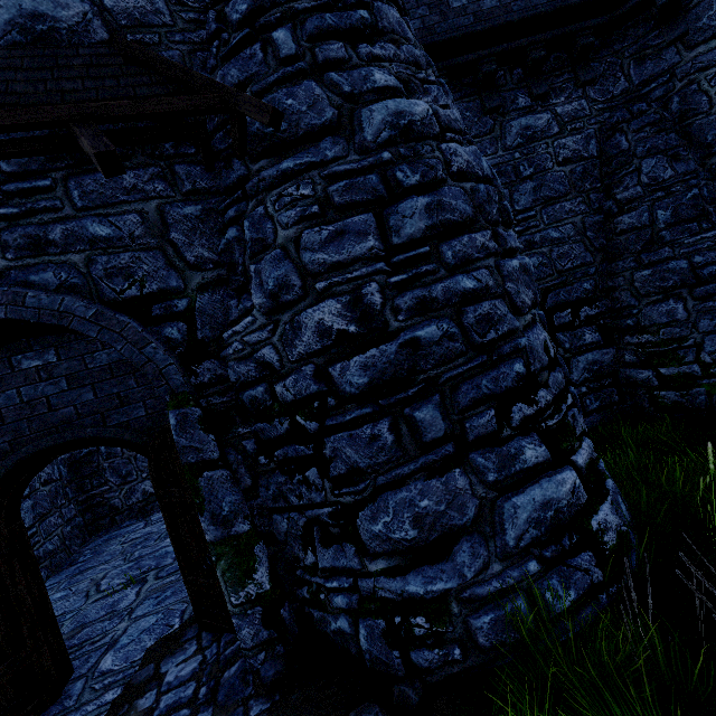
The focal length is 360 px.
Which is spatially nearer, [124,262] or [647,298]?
[124,262]

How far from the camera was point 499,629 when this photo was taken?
3.11 metres

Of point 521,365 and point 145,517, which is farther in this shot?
point 145,517

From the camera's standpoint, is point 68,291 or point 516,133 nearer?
point 68,291

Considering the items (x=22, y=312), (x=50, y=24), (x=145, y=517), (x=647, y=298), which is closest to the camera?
(x=22, y=312)

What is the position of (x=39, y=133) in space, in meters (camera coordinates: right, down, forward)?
(-3.15, -2.22, 3.54)

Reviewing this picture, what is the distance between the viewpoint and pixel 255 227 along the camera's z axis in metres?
3.71

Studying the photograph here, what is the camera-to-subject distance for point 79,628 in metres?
5.51

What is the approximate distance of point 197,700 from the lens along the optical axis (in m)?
3.54

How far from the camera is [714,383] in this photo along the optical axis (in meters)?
6.09

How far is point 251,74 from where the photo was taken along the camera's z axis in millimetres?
3740

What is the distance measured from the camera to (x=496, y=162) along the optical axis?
729cm

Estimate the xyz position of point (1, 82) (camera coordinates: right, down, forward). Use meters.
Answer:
(-3.00, -2.32, 3.01)

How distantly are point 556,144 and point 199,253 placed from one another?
745 centimetres

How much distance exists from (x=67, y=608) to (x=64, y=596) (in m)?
0.67

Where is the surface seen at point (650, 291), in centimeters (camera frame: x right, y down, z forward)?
(541, -123, 662)

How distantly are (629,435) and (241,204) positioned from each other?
22.1 ft

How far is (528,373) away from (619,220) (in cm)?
550

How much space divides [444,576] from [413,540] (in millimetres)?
395

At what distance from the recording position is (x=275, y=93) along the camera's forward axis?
12.0 ft

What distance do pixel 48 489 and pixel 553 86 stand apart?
14.6 meters

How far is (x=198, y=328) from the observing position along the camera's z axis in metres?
3.86

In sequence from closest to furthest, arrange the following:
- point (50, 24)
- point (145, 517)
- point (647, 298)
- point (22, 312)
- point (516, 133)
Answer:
point (22, 312)
point (50, 24)
point (647, 298)
point (516, 133)
point (145, 517)
